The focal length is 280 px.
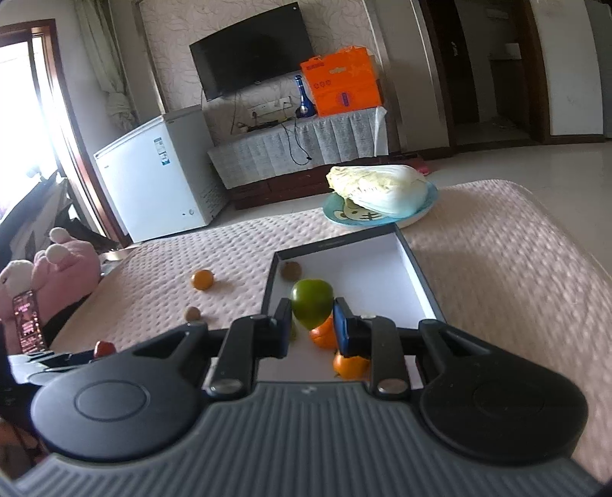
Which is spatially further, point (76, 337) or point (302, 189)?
point (302, 189)

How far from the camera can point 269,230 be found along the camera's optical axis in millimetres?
556

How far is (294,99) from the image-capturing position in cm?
196.5

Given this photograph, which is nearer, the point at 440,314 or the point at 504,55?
the point at 440,314

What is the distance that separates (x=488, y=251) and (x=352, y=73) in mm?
1468

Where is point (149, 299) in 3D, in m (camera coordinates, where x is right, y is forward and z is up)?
(-0.296, 0.453, -0.117)

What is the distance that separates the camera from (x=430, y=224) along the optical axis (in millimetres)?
420

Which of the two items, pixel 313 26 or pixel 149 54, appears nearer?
pixel 313 26

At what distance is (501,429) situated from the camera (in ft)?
0.12

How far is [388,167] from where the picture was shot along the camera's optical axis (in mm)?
442

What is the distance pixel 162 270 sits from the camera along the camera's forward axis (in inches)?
21.22

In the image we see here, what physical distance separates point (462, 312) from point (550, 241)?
189 millimetres

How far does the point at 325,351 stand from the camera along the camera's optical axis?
0.27m

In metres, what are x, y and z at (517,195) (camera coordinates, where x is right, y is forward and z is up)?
(0.373, 0.410, 0.073)

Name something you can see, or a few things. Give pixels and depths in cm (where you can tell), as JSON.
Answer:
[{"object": "blue plate", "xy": [383, 220]}, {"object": "green apple", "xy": [311, 306], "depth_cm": 14.3}, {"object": "kiwi", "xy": [291, 270], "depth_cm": 39.1}, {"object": "cabbage", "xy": [381, 187], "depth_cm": 43.0}, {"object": "white freezer", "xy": [153, 180], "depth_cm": 177.6}, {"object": "grey box", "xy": [417, 264]}]

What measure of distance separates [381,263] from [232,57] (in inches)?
82.48

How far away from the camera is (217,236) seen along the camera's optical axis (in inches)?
23.69

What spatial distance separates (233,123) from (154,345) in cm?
234.7
